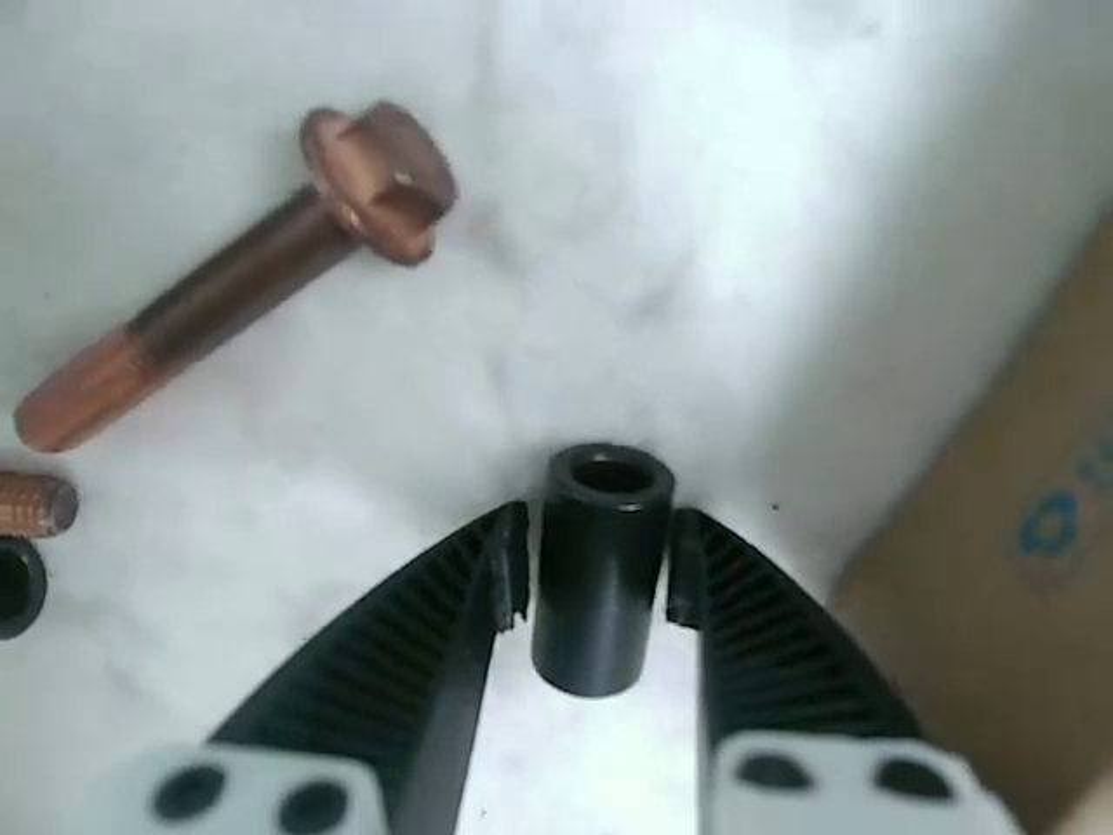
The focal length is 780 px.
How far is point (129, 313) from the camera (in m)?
0.148
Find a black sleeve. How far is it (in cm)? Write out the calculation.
Position in the image: (600, 554)
Opposite edges: (593, 696), (611, 444)
Size in pixels = √((611 - 593)² + (696 - 444)²) = 253 px
Real size ≈ 4.6 cm
Distance = focal length × real size / size in pixels = 780 × 4.6 / 253 = 14.2 cm
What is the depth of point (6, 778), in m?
0.204
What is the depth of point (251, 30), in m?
0.126
